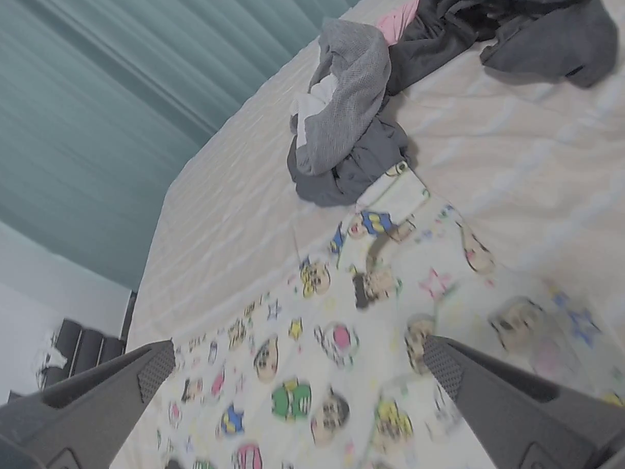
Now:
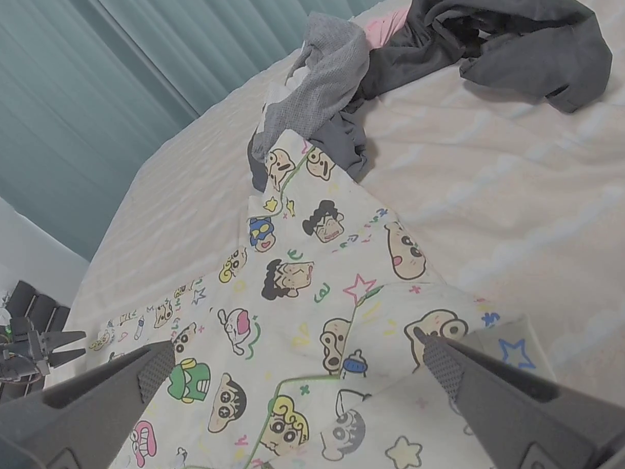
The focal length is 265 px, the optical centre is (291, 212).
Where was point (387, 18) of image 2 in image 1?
[397, 13]
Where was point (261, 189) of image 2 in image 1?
[309, 199]
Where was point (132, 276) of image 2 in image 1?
[189, 303]
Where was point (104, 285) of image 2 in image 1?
[160, 313]
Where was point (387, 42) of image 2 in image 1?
[402, 36]
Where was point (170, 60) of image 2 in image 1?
[177, 82]
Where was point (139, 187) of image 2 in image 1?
[172, 211]
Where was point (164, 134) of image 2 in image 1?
[183, 154]
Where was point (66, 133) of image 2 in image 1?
[87, 170]
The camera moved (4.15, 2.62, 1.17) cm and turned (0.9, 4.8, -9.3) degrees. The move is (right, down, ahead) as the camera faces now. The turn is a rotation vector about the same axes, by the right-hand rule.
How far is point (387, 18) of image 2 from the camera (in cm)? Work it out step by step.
In image 1: (397, 13)
Lens distortion: too large to triangulate
Depth ~ 40.5 cm
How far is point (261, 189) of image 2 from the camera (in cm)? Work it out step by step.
In image 1: (309, 199)
Lens distortion: small
Without the rotation = (309, 199) rotated by (-0.9, -4.8, 9.3) degrees = (288, 204)
Shift in x = 288 - 261 = 27 px
Pixels from centre = 288 - 291 = -3 px
Depth = (focal length * move right - pixels from centre * move ahead) / shift = (265 * 4.15 - (-3) * 1.17) / 27 = (1099.75 - (-3.51)) / 27 = 1103.26 / 27 = 40.9 cm
